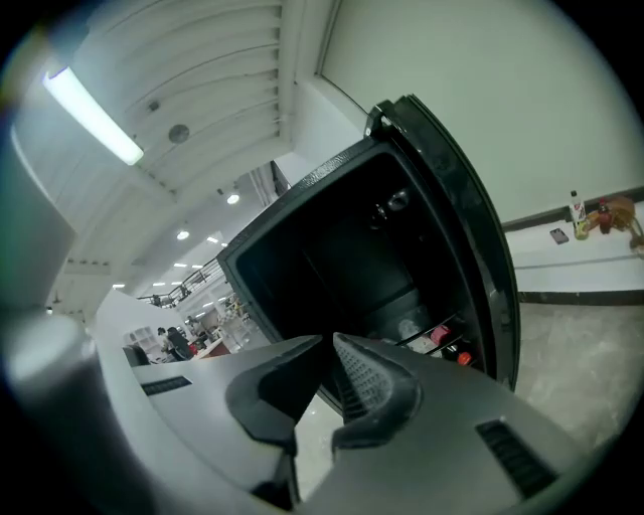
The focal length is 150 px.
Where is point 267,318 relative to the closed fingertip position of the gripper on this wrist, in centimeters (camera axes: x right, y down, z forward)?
(-10.1, 6.1, 16.3)

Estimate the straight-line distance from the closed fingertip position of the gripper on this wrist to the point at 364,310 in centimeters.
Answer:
50.6

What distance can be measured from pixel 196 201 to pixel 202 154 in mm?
753

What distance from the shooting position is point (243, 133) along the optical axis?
1751 mm

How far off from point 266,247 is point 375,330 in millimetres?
497

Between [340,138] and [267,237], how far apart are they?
1.654 meters

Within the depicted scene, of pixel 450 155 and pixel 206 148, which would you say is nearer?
pixel 450 155

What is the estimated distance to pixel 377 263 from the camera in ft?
1.717

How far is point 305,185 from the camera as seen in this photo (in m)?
0.228

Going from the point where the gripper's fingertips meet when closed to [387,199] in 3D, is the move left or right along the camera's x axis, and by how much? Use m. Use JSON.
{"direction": "right", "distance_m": 0.126}

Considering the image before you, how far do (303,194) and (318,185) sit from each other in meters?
0.028

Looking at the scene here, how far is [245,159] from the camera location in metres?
2.104

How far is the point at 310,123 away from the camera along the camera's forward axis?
1.544 meters

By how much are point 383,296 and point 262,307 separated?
43.6 centimetres

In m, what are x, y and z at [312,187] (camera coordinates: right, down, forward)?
(-0.018, -0.112, 0.227)

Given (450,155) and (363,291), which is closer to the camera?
(450,155)

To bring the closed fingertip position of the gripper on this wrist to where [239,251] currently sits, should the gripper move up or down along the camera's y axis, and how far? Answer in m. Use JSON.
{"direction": "up", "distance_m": 0.066}

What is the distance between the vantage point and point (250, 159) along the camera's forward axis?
2.135 m

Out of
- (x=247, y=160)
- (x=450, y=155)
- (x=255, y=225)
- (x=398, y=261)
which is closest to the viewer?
(x=450, y=155)

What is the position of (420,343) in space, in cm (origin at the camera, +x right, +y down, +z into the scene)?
(26.2, 23.2, 34.4)

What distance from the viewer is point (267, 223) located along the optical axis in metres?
0.251

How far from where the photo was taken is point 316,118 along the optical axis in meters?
1.411

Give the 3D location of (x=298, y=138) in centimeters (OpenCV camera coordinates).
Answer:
(-39.4, -185.5, 197.6)

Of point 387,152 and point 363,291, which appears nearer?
point 387,152

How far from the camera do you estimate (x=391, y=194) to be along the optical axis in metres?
0.244

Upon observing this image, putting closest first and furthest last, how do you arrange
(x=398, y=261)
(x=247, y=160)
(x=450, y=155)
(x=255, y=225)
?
(x=450, y=155), (x=255, y=225), (x=398, y=261), (x=247, y=160)

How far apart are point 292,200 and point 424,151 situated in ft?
0.671
